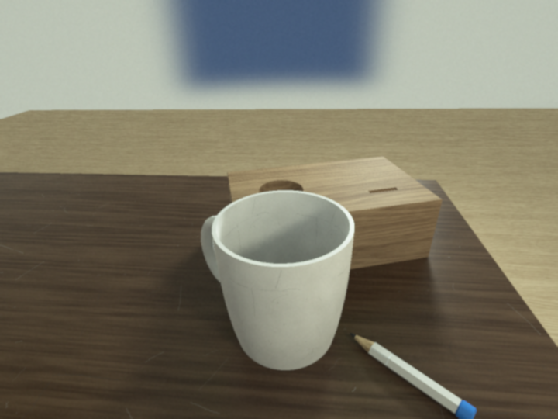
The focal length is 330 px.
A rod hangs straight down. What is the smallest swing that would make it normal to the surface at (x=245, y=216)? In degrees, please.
~89 deg.
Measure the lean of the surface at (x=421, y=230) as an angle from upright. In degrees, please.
~0 deg.
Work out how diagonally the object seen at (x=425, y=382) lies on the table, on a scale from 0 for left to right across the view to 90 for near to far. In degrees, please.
~45 deg.
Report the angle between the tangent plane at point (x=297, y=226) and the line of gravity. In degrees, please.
~2 deg.
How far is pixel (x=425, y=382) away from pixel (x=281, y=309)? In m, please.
~0.113 meters.
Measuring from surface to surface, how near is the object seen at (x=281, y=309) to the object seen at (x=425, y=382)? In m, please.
~0.012 meters.
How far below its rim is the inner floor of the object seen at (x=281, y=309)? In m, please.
~0.101 meters.
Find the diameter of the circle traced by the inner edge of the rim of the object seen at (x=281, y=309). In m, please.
~0.091 meters.
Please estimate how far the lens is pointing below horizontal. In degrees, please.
~30 deg.
